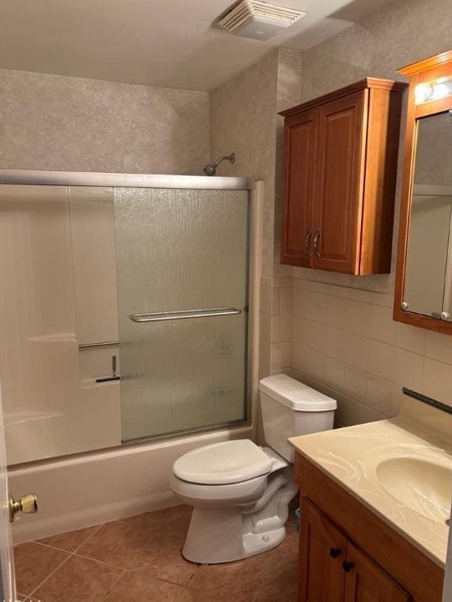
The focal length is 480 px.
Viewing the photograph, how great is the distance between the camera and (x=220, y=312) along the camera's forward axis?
277cm

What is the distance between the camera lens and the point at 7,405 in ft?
8.60

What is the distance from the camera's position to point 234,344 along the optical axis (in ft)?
9.33

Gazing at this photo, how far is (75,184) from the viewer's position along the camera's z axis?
2.26 meters

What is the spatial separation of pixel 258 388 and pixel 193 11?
1.96 meters

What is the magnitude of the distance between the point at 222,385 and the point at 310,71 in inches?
70.0

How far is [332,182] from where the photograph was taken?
2.02 m

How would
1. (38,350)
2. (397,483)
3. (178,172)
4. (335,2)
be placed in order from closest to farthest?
(397,483) < (335,2) < (38,350) < (178,172)

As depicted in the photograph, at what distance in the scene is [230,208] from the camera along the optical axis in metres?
2.69

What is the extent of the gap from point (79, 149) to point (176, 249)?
3.06 ft

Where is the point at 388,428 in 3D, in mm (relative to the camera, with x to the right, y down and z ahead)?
(629, 496, 1845)

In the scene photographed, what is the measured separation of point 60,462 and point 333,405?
1.43 m

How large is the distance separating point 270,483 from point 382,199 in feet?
4.74

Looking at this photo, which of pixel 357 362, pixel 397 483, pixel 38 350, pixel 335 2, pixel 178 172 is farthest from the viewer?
pixel 178 172

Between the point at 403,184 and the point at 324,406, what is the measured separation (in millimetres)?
1052

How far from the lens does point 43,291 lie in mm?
2653

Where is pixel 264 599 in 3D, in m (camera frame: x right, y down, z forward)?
(0.16, 1.26, 1.99)

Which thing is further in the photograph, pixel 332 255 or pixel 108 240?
pixel 108 240

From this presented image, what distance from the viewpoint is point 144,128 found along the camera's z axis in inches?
119

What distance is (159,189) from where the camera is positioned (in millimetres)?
2484

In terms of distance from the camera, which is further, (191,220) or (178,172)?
(178,172)

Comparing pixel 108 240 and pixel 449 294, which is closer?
pixel 449 294

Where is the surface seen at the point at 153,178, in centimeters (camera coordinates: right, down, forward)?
(-37, -62, 242)
